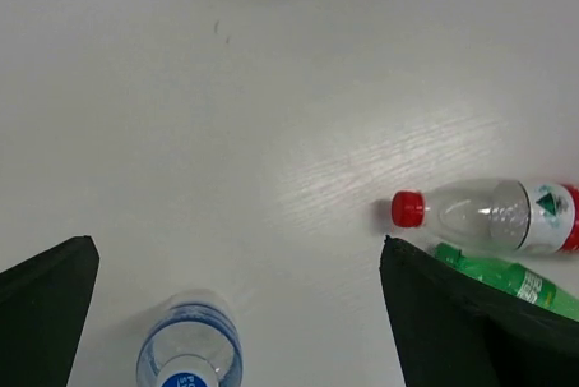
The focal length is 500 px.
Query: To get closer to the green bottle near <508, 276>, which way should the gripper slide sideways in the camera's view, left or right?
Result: right
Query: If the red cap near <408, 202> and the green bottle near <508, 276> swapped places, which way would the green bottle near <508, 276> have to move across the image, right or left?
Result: left
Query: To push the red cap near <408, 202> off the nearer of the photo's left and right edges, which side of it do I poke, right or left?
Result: left
